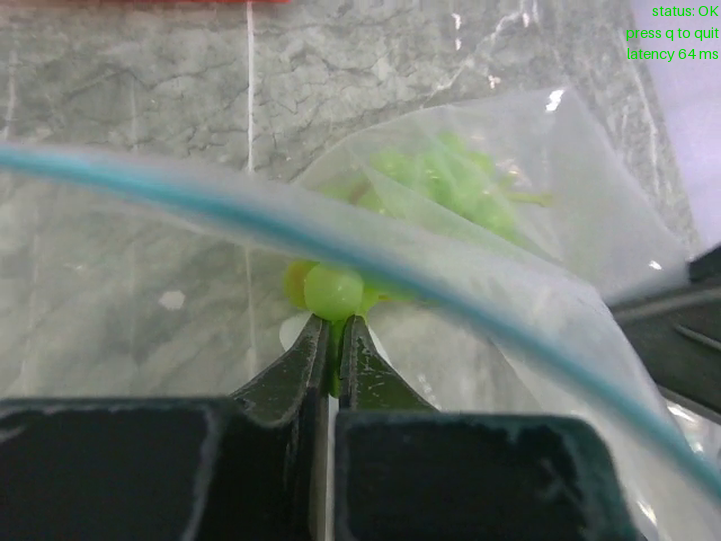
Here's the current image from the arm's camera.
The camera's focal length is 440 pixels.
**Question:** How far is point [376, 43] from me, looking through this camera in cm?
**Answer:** 21.8

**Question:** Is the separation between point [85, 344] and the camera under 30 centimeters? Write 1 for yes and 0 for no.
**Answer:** 1

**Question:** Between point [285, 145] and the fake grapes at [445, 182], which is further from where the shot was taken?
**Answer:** fake grapes at [445, 182]

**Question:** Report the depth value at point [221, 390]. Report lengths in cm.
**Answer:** 15.3

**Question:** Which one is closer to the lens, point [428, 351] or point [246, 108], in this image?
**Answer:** point [246, 108]

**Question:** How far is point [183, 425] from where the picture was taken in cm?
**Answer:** 3.5

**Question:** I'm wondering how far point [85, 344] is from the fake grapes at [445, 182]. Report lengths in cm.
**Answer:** 17.5

